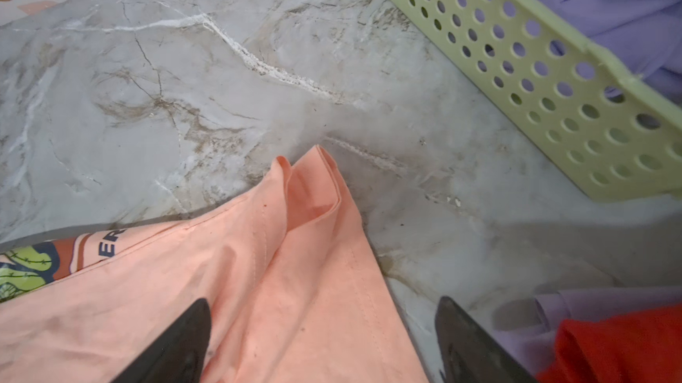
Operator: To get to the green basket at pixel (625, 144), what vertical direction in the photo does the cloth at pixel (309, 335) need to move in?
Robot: up
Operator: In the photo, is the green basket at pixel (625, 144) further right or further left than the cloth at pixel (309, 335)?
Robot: right
